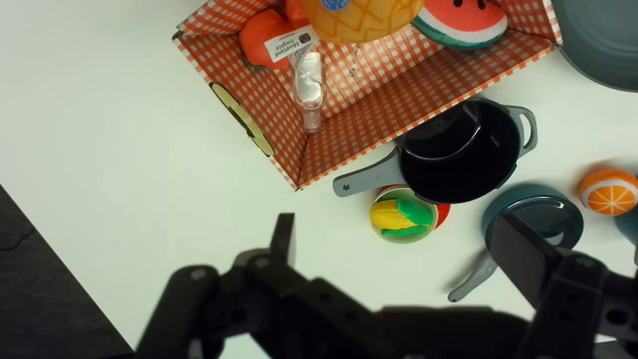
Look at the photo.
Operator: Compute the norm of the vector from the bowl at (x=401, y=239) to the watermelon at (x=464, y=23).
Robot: Roughly 250 mm.
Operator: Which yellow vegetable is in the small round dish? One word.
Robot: Corn
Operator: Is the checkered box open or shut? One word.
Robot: Open
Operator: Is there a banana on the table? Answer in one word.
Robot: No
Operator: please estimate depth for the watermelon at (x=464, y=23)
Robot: Roughly 314 mm.
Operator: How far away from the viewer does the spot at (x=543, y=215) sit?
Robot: Roughly 447 mm.
